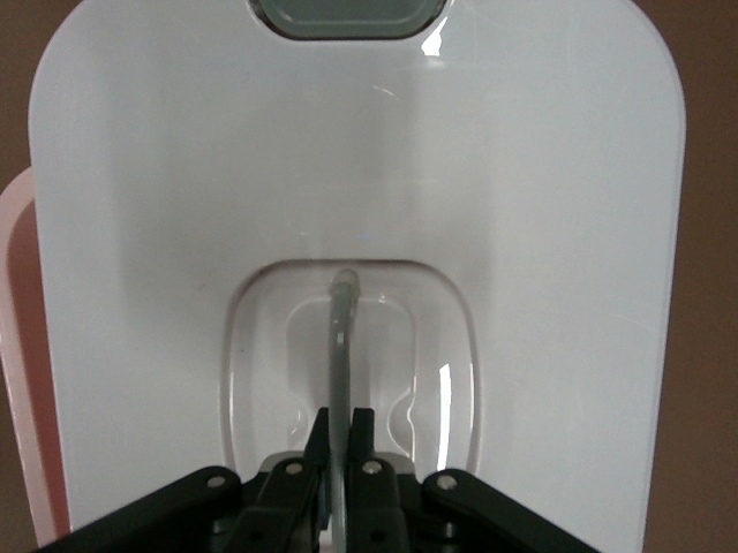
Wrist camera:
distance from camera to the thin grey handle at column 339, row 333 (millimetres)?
about 156 mm

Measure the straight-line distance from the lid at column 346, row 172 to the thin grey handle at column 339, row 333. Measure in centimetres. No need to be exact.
about 6 cm

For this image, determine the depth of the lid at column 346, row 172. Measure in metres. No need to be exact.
about 0.15 m

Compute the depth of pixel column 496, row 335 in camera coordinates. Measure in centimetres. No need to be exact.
about 16 cm

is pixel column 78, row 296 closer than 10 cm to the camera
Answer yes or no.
no

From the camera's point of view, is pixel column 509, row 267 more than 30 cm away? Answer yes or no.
no

